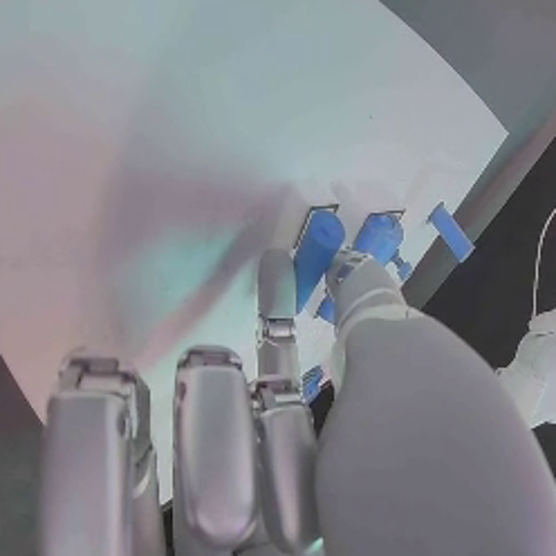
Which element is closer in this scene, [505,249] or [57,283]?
[57,283]

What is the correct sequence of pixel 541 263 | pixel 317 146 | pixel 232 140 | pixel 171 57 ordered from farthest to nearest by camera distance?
1. pixel 541 263
2. pixel 317 146
3. pixel 232 140
4. pixel 171 57

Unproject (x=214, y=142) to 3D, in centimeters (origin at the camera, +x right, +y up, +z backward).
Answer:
(-1.9, 3.2, -8.7)

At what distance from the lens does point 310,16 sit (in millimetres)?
77

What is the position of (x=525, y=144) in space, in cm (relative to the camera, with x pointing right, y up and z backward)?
(33.6, 17.2, -33.3)

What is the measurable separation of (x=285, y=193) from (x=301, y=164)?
0.037ft

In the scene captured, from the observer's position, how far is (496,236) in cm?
61.2

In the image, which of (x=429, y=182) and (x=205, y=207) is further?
(x=429, y=182)

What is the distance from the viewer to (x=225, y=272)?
13.0cm

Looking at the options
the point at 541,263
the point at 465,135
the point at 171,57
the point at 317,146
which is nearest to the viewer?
the point at 171,57

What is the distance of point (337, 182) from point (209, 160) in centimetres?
6.7

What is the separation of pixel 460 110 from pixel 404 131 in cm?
5.9

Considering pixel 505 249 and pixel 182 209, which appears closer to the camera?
pixel 182 209

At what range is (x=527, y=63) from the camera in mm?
174

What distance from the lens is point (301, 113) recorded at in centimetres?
10.0

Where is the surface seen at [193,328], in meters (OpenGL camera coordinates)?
(-0.039, -0.018, -0.139)

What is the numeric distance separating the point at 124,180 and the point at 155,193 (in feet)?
0.04

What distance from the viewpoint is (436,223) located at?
230 mm

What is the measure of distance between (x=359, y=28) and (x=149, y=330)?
0.12 meters

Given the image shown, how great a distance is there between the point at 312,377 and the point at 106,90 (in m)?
0.32

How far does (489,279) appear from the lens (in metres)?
0.64

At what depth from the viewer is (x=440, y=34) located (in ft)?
0.36

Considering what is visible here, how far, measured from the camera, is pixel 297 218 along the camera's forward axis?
12.3cm
